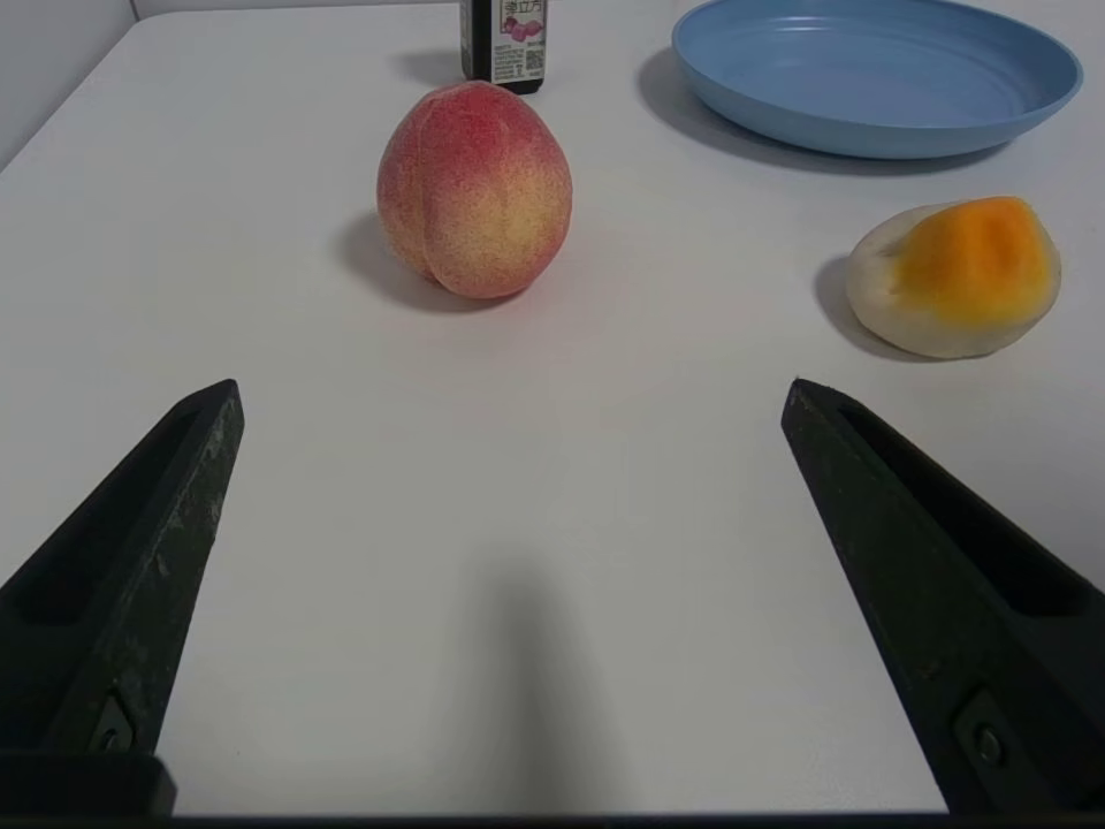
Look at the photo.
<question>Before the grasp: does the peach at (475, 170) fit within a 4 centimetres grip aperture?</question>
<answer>No.</answer>
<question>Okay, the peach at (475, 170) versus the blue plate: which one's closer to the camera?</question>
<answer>peach</answer>
